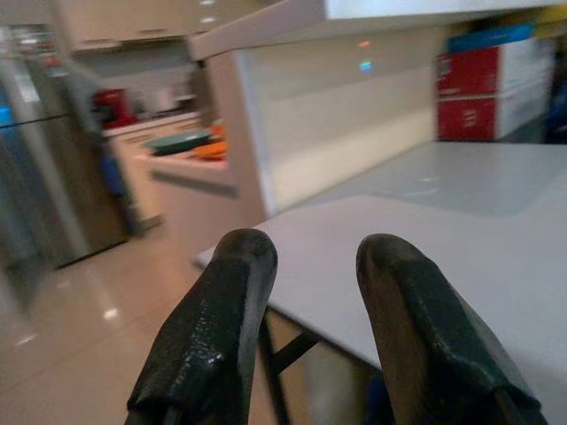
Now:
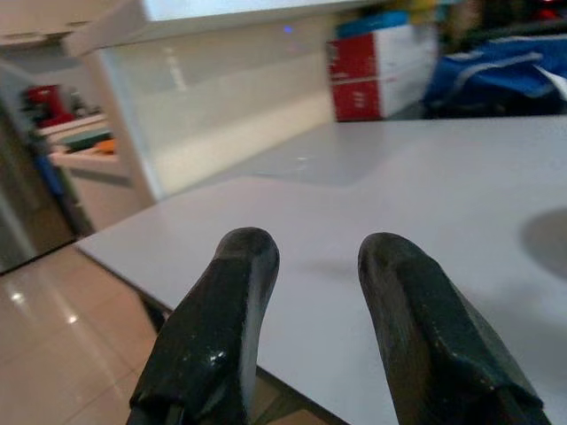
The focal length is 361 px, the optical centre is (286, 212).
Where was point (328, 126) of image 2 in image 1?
[430, 145]
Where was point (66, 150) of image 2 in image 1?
[150, 153]
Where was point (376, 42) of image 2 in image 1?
[499, 56]
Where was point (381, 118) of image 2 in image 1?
[495, 139]
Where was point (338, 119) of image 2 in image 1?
[441, 139]
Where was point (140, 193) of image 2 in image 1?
[248, 205]
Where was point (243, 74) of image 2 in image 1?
[357, 85]
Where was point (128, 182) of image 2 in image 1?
[232, 192]
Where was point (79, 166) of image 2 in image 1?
[167, 170]
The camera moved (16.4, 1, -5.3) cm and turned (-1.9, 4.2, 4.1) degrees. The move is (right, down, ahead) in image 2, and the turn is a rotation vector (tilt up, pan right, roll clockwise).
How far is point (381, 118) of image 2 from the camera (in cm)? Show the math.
In image 1: (495, 139)
Lens distortion: small
Without the rotation = (495, 139) rotated by (1.9, -4.2, -4.1) degrees = (457, 116)
Parallax in x = 457 - 381 = 76 px
Pixels from centre = 457 - 286 = 171 px
Depth = (focal length * move right - pixels from centre * move ahead) / parallax = (361 * 16.4 - 171 * (-5.3)) / 76 = (5920.4 - (-906.3)) / 76 = 6826.7 / 76 = 89.8 cm
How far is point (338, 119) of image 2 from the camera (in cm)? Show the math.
In image 1: (441, 139)
Lens distortion: small
Without the rotation = (441, 139) rotated by (1.9, -4.2, -4.1) degrees = (406, 119)
Parallax in x = 406 - 338 = 68 px
Pixels from centre = 406 - 286 = 120 px
Depth = (focal length * move right - pixels from centre * move ahead) / parallax = (361 * 16.4 - 120 * (-5.3)) / 68 = (5920.4 - (-636)) / 68 = 6556.4 / 68 = 96.4 cm
